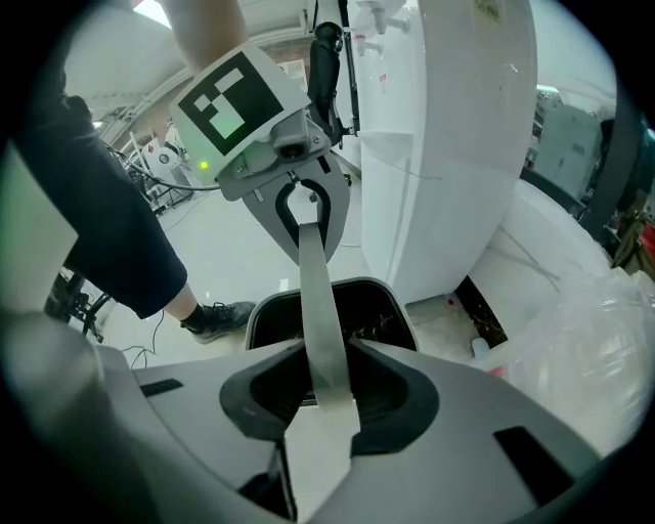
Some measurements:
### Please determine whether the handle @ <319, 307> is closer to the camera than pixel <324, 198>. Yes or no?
Yes.

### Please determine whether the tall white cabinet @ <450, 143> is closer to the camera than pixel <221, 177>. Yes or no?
No.

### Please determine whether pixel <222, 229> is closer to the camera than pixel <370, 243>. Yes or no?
No.

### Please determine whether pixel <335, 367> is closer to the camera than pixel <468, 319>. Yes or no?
Yes.

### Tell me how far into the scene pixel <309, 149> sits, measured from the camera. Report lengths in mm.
103 mm.

